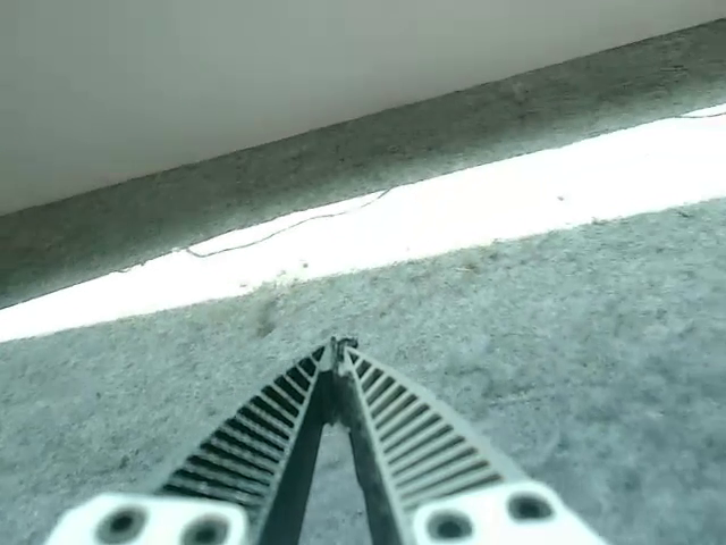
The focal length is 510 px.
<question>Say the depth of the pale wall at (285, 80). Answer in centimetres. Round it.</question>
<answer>Around 43 cm.</answer>
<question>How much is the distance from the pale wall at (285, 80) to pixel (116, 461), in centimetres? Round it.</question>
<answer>I get 31 cm.</answer>
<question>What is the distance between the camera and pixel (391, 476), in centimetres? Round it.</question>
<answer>8 cm, roughly.</answer>
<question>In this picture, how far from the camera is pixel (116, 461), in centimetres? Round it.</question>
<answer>Looks like 25 cm.</answer>
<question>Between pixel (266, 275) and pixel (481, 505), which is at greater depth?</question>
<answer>Pixel (266, 275), it's more distant.</answer>
